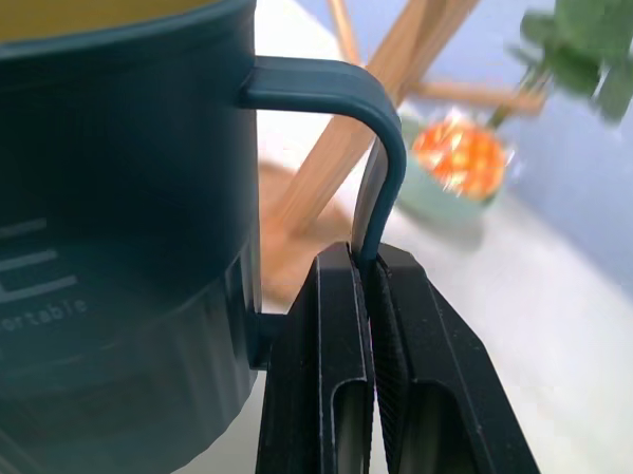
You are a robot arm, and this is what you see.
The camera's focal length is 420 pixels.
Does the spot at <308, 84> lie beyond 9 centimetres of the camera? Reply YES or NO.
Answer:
NO
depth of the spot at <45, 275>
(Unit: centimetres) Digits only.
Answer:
6
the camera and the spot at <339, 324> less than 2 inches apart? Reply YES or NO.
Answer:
NO
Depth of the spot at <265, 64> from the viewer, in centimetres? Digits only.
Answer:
7
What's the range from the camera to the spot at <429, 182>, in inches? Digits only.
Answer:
15
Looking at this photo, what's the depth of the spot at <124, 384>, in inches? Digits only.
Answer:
3
